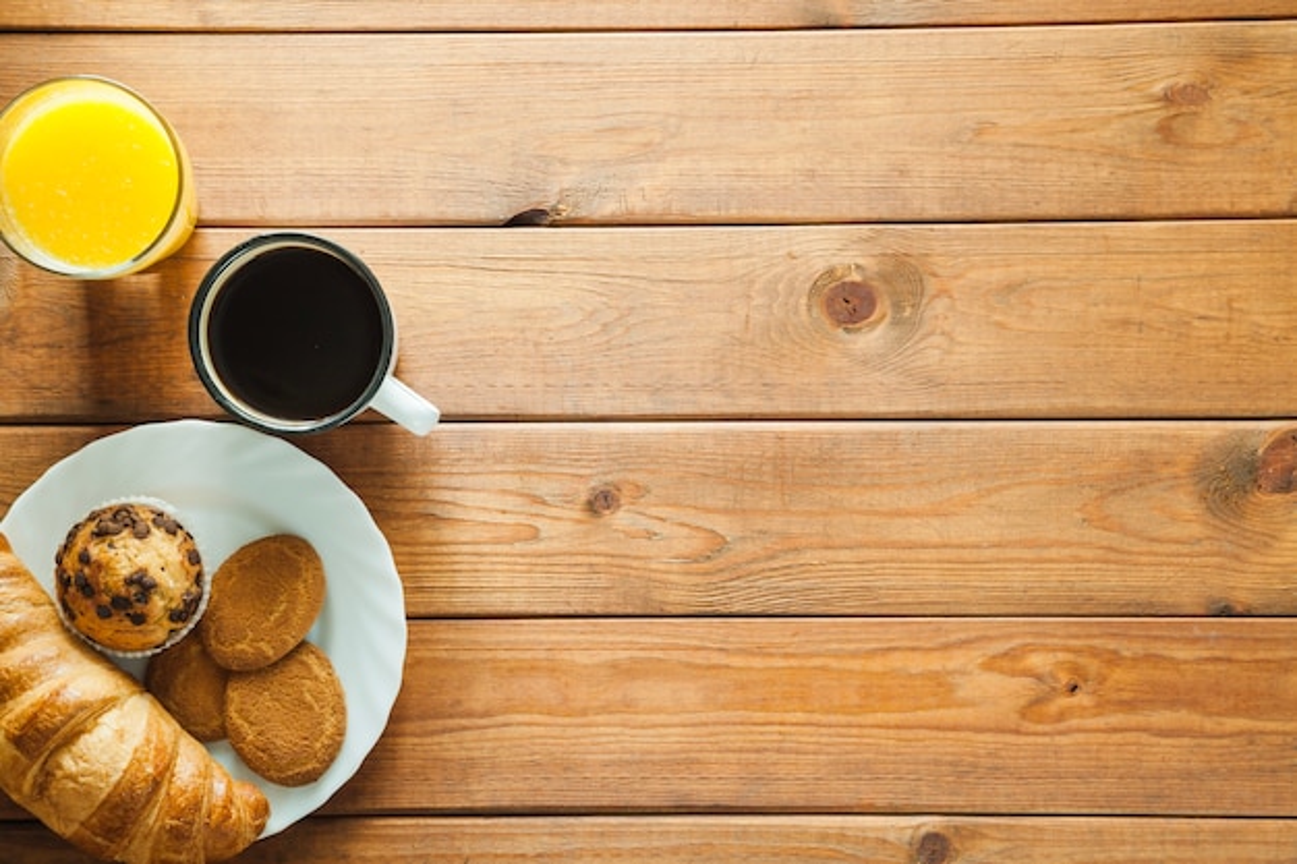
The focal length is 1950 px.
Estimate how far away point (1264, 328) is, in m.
0.869
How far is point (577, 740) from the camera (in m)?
0.864
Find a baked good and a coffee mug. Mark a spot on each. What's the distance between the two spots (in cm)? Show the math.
Baked good: at (129, 579), depth ≈ 78.7 cm
Coffee mug: at (299, 338), depth ≈ 81.3 cm
Difference in the image plane ≈ 11.8 cm
Depth difference = 81.3 - 78.7 = 2.6 cm
Straight-line distance = √(difference in the image plane² + depth difference²) = √(11.8² + 2.6²) = 12.1 cm
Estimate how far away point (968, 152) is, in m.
0.870
